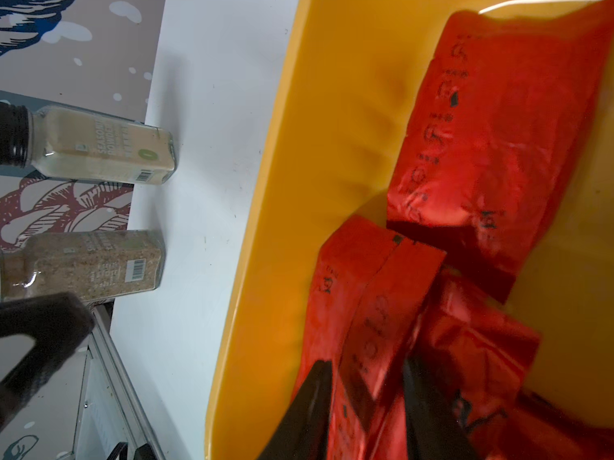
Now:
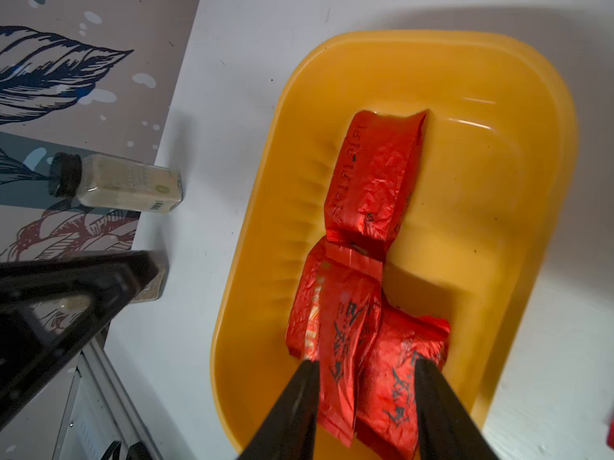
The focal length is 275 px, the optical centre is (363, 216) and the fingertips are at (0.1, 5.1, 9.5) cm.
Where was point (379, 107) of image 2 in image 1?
out of view
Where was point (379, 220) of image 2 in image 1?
[509, 223]
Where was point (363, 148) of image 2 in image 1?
[473, 81]
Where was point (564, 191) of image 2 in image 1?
out of view
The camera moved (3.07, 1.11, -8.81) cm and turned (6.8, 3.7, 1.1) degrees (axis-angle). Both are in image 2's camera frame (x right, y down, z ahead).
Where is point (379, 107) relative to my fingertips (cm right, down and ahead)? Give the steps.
Same point in image 1: out of view, so can't triangulate
Depth ≈ 20.4 cm
Right of the camera ≈ 1.2 cm
Down from the camera ≈ -7.6 cm
Offset = (right, down, depth) − fingertips = (1.2, -7.6, 20.4) − (0.1, 5.1, 9.5) = (1.1, -12.7, 10.9) cm
Between the fingers? no
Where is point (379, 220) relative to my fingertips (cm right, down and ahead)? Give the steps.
Same point in image 1: (509, 223)
Lens distortion: small
Without the rotation = (509, 223) rotated by (-6.8, -3.7, -1.1) degrees = (489, 253)
Disparity in x = 489 − 379 = 110 px
Pixels from centre = 489 − 363 = 126 px
Depth = (focal length × move right − pixels from centre × move ahead) ÷ disparity = (275 × 3.07 − 126 × (-8.81)) ÷ 110 = (844.25 − (-1110.06)) ÷ 110 = 1954.31 ÷ 110 = 17.8 cm
Right of the camera = (x − centre x) × depth ÷ focal length = (379 − 363) × 17.8 ÷ 275 = 1.0 cm
Down from the camera = (y − centre y) × depth ÷ focal length = (220 − 216) × 17.8 ÷ 275 = 0.3 cm
Offset = (right, down, depth) − fingertips = (1.0, 0.3, 17.8) − (0.1, 5.1, 9.5) = (0.9, -4.8, 8.3) cm
Between the fingers? no
